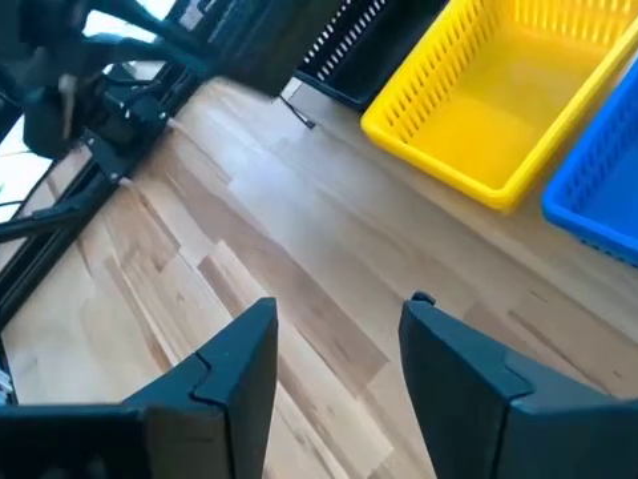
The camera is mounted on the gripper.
Tell me which of pixel 255,184 and pixel 628,241 sits nearer to the lens. pixel 628,241
How far is pixel 348,135 away from pixel 601,204, in meters? about 0.234 m
Depth to pixel 13,398, please. Use meters. about 0.551 m
